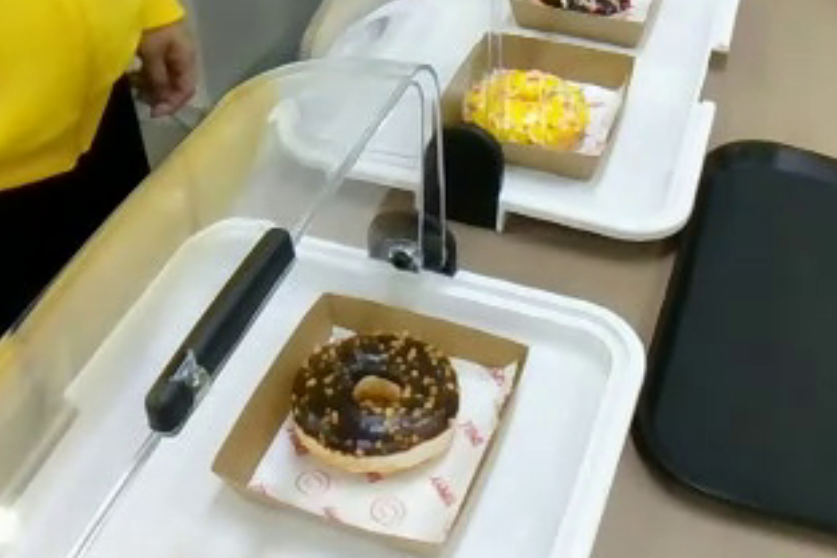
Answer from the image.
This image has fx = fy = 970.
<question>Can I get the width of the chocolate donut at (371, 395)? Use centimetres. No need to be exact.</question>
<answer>Close to 9 centimetres.</answer>
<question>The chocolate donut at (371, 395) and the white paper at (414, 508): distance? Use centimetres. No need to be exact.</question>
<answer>Straight line: 7 centimetres.</answer>
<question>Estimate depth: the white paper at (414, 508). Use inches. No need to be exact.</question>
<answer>It's about 20 inches away.</answer>
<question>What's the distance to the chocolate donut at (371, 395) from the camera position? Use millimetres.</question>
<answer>529 millimetres, roughly.</answer>
